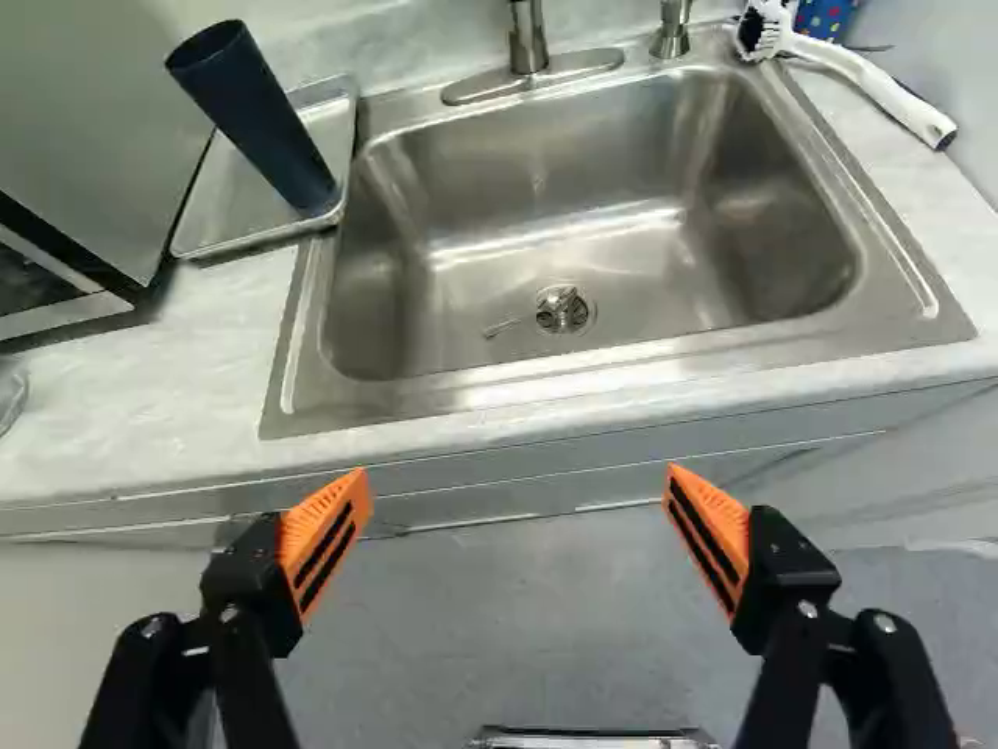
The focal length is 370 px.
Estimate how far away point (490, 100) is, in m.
0.519
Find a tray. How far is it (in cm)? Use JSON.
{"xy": [236, 203], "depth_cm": 51.5}
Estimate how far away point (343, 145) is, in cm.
51.0
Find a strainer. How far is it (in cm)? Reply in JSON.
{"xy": [563, 309], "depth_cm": 61.9}
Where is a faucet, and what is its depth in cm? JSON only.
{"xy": [527, 39], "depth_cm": 46.9}
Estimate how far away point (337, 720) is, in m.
0.928
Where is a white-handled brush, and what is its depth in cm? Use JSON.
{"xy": [880, 97], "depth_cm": 39.4}
